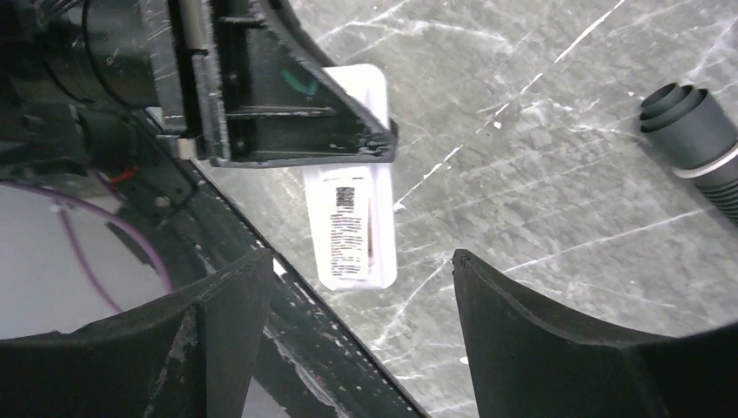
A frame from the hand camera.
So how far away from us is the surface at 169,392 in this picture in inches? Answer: 2.9 inches
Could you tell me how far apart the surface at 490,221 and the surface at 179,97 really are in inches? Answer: 11.8 inches
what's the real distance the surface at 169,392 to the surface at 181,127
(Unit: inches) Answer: 4.8 inches
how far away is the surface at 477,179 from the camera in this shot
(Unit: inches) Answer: 14.7 inches
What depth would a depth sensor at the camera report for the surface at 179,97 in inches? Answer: 6.3 inches
